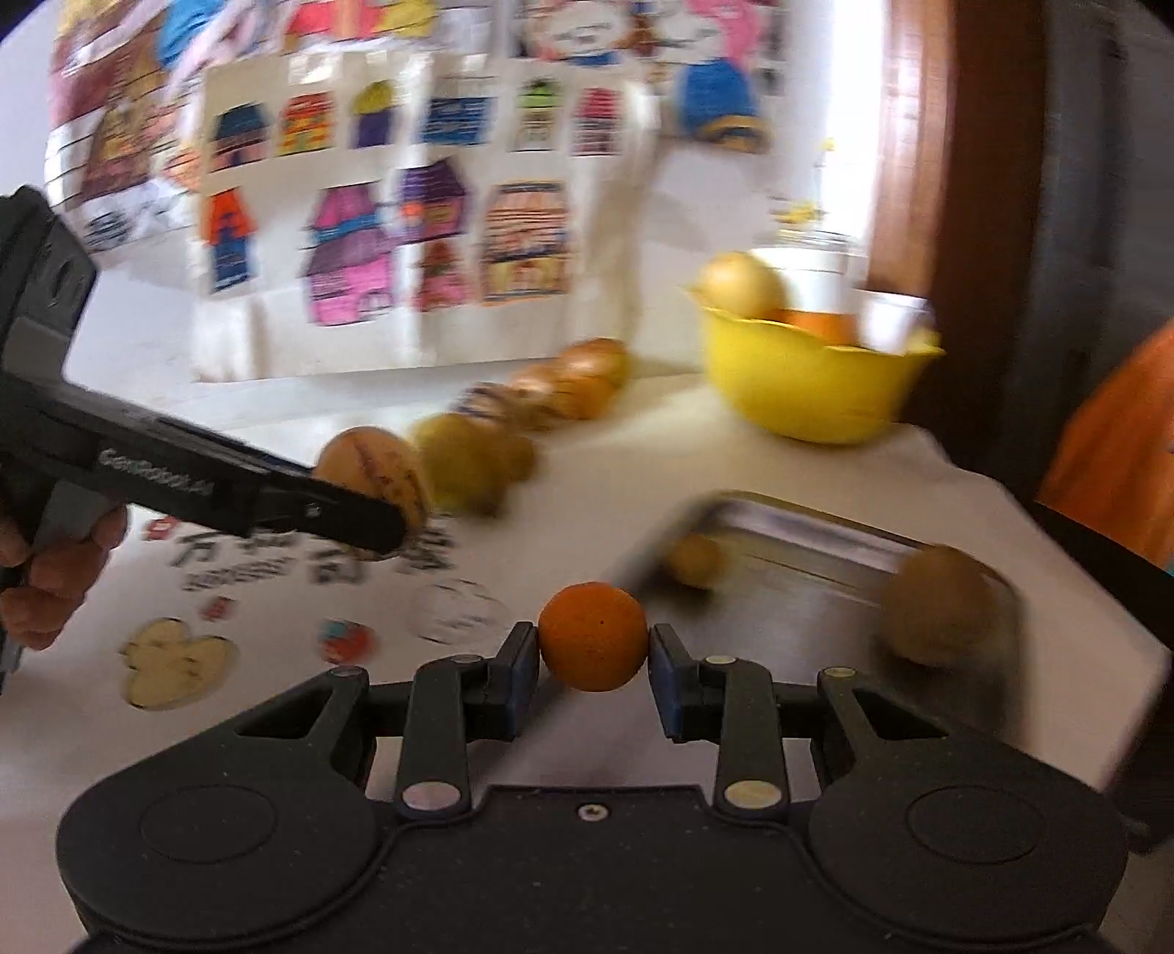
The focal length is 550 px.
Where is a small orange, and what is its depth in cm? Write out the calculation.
Pixel: (593, 630)
Endpoints: (592, 582), (592, 690)
Size in pixels = 690 - 582 = 108 px
Physical size ≈ 2.8 cm
Depth = focal length · physical size / size in pixels = 550 · 2.8 / 108 = 14.3 cm
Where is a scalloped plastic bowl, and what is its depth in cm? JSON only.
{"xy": [805, 389], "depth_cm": 36.4}
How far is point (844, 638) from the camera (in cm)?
23.4
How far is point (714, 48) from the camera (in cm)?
35.2
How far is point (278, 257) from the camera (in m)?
0.332
